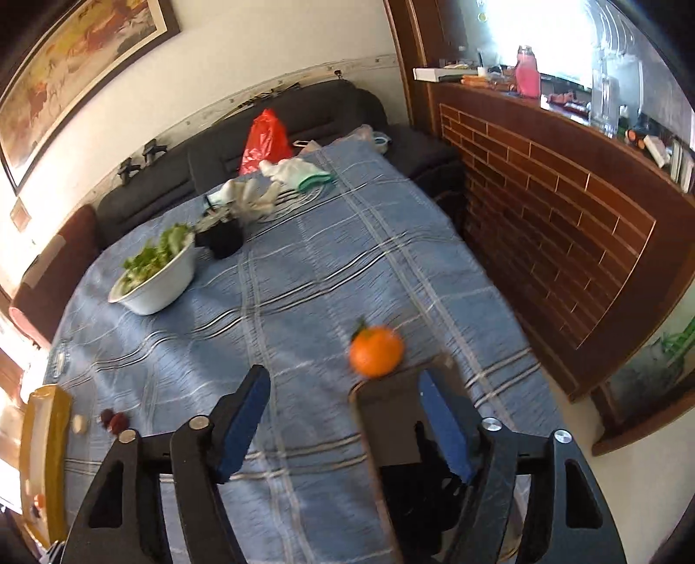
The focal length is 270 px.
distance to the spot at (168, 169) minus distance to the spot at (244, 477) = 95.5 cm
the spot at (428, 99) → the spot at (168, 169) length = 141.3 cm
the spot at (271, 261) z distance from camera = 30.5 cm
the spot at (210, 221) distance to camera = 32.8 cm
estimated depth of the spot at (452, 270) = 22.6 cm
